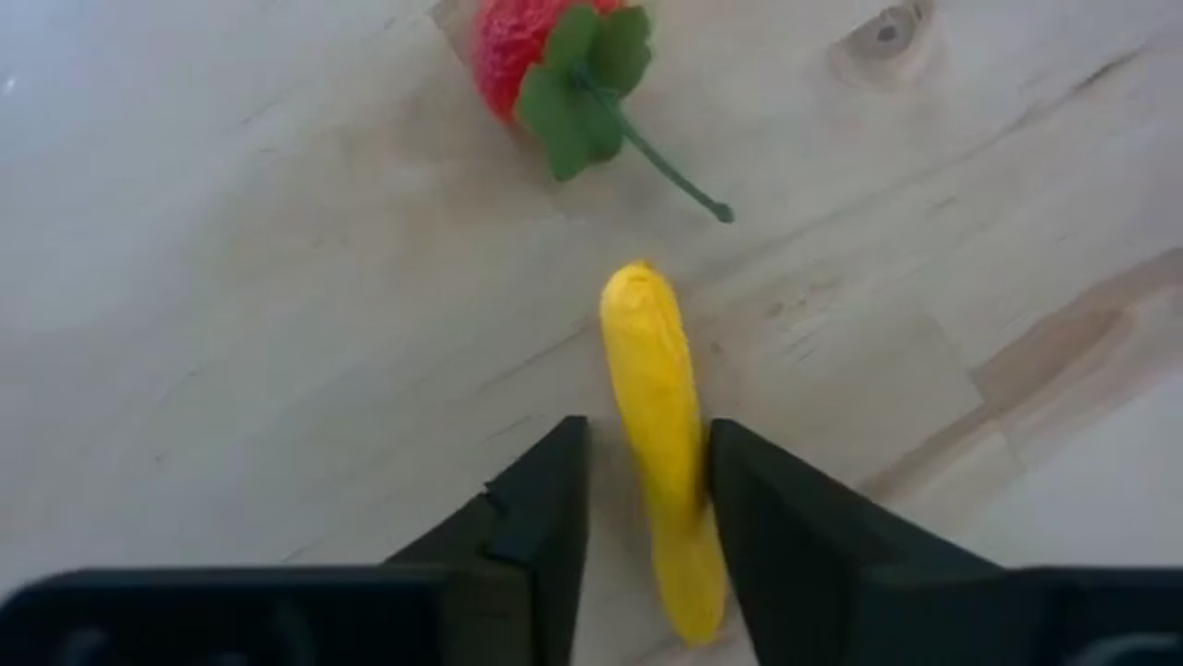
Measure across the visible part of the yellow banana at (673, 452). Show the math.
True size ≈ 1.2 cm
Edge pixels: (635, 461), (704, 446)
Size in the image = sqrt((704 - 635)^2 + (461 - 446)^2) = 71 px
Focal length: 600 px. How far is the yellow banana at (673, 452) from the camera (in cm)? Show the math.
Depth = focal length * true size / size in the image = 600 * 1.2 / 71 = 10.1 cm
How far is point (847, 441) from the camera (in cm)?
11.0
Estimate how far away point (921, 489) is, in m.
0.112
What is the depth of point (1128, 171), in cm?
10.9
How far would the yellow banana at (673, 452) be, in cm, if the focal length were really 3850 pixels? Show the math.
Depth = focal length * true size / size in the image = 3850 * 1.2 / 71 = 65.1 cm
